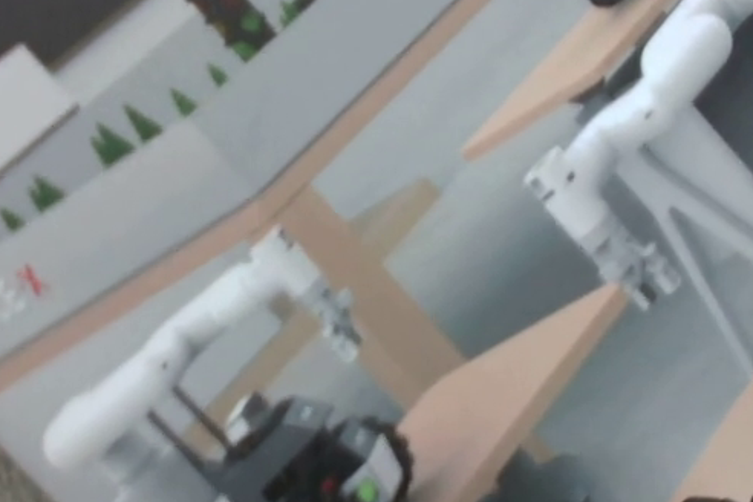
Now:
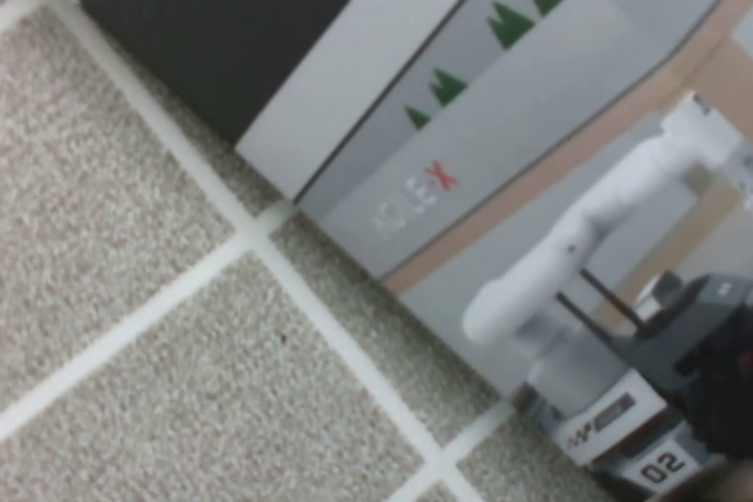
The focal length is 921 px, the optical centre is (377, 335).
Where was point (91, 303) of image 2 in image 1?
out of view
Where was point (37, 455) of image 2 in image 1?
out of view
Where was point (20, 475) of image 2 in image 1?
out of view
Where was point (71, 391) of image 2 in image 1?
out of view
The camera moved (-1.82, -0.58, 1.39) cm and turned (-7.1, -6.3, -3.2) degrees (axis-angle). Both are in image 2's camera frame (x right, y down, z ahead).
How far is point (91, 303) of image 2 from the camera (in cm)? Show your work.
Match in image 1: out of view, so can't triangulate
Depth ≈ 11.3 cm
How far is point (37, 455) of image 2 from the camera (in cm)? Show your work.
Match in image 1: out of view, so can't triangulate
Depth ≈ 11.0 cm
